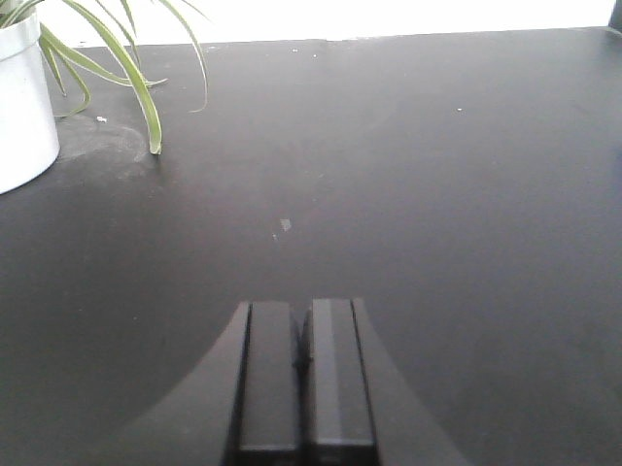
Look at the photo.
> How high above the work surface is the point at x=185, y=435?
6.4 inches
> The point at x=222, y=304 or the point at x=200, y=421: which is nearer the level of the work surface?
the point at x=222, y=304
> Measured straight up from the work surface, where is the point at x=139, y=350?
0.0 inches
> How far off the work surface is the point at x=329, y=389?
6.0 inches
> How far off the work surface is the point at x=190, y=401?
6.2 inches
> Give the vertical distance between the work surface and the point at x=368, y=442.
6.2 inches
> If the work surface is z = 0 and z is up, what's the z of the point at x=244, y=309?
5.7 inches
